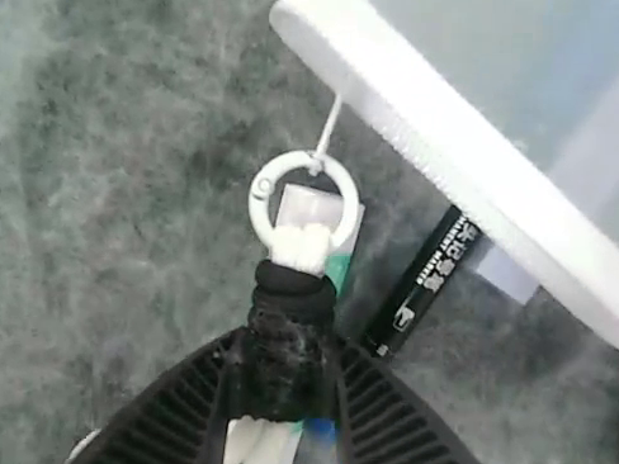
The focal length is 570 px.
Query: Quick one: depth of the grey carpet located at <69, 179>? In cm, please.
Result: ~14.3 cm.
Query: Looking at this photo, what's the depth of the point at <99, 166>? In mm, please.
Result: ~143 mm.
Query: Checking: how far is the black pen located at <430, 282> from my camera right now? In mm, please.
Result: ~139 mm.
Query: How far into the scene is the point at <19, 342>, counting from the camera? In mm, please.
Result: ~147 mm.
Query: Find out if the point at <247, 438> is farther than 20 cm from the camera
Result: No.
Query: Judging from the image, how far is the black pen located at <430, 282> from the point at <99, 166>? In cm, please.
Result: ~8.6 cm.
